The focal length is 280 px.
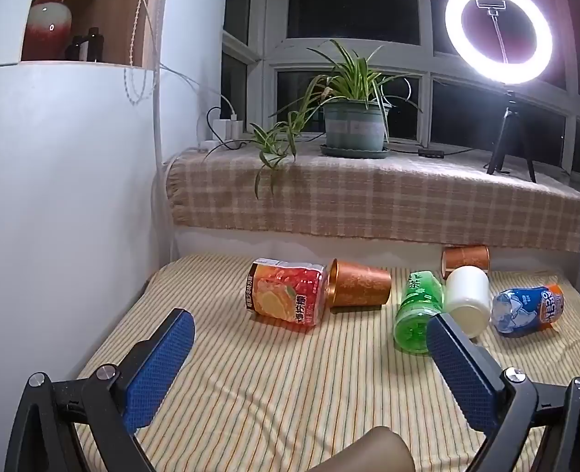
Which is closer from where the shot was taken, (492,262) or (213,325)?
(213,325)

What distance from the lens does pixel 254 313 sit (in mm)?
403

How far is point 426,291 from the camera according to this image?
341 millimetres

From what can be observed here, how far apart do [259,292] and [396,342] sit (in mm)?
193

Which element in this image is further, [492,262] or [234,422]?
[492,262]

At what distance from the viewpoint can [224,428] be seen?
22.6 cm

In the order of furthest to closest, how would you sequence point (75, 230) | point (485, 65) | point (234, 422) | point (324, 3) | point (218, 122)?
point (324, 3) → point (218, 122) → point (485, 65) → point (75, 230) → point (234, 422)

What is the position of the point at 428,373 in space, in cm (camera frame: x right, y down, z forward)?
(16.2, 16.5, 27.8)

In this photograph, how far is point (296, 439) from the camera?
0.218 meters

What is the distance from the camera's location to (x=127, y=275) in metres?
0.469

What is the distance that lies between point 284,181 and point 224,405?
14.51 inches

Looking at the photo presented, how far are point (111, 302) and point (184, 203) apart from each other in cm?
24.5

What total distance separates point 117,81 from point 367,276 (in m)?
0.521

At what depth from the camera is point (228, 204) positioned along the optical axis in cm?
52.7

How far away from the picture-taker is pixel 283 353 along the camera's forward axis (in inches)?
12.94

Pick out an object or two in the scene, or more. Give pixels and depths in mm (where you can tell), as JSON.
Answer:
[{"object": "green cup", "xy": [417, 313], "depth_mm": 298}, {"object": "white wall", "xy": [45, 219]}, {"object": "potted plant", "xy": [355, 127], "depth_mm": 523}, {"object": "blue-orange cup", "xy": [528, 305], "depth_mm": 285}, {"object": "copper cup", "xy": [358, 283], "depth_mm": 385}, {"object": "striped table", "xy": [288, 398], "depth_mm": 265}]

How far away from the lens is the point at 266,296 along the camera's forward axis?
0.357 meters

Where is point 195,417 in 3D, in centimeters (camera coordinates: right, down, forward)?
(-10.0, 18.6, 23.5)
